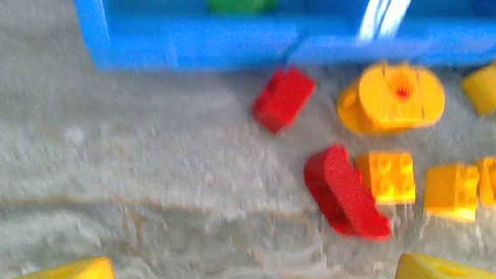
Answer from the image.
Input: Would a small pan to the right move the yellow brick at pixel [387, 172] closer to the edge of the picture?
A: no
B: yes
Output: A: no
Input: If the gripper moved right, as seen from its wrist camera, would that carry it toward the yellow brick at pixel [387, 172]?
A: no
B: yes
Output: B: yes
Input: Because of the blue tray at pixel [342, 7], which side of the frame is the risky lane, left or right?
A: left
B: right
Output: B: right
